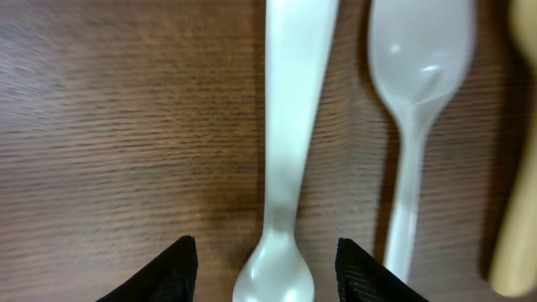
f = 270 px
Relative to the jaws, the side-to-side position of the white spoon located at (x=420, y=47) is 5 centimetres to the right.
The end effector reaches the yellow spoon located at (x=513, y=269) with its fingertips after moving 11 centimetres to the right, 3 centimetres down and 2 centimetres forward.
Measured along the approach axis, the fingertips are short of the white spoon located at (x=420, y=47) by 3 centimetres.
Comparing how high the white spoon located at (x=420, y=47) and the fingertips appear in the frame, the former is higher.
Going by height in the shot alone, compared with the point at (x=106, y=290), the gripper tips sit higher.
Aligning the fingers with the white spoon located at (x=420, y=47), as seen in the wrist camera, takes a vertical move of 6 centimetres up.
